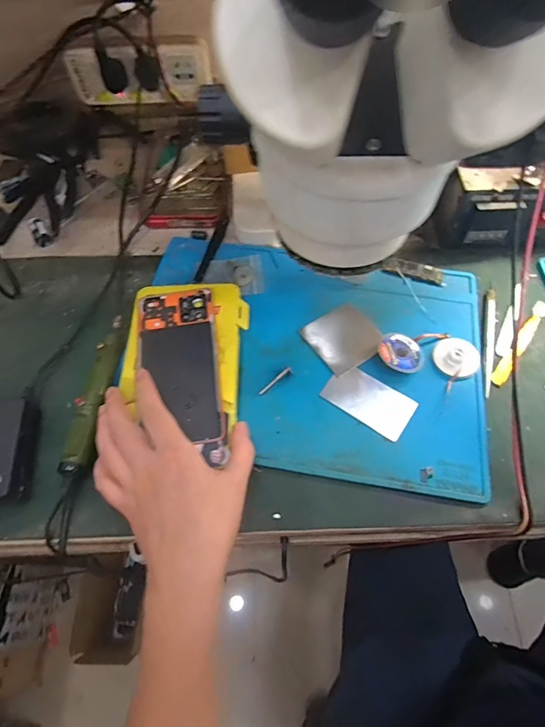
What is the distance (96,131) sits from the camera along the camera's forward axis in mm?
568

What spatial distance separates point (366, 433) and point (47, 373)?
1.010 ft

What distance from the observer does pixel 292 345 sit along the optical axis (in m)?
0.42

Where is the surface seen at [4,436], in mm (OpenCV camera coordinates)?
(-224, 61, 346)

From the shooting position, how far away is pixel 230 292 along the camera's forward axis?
1.376 ft

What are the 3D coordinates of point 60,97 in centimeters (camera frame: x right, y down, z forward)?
(-28.8, -36.0, 56.1)

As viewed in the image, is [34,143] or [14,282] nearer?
[14,282]

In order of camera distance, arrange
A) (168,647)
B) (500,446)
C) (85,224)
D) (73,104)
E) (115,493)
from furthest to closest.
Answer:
(73,104) → (85,224) → (500,446) → (115,493) → (168,647)

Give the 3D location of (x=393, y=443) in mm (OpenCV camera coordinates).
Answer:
(108, 72, 369)

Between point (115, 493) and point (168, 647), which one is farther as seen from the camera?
point (115, 493)

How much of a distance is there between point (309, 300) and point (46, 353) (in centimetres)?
27.4

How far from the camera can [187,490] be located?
289 mm

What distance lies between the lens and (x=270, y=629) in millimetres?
953

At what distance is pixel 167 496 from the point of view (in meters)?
0.29

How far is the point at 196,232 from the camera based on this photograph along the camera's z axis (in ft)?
1.62

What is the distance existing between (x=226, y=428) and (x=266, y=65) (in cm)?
26.1

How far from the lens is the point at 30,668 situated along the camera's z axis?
86.8 cm

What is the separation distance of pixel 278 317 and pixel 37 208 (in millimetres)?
337

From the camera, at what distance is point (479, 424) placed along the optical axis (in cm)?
37.4

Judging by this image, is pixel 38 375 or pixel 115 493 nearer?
pixel 115 493

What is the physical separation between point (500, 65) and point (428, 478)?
0.29 meters

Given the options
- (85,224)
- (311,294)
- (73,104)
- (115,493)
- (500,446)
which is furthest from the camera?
(73,104)
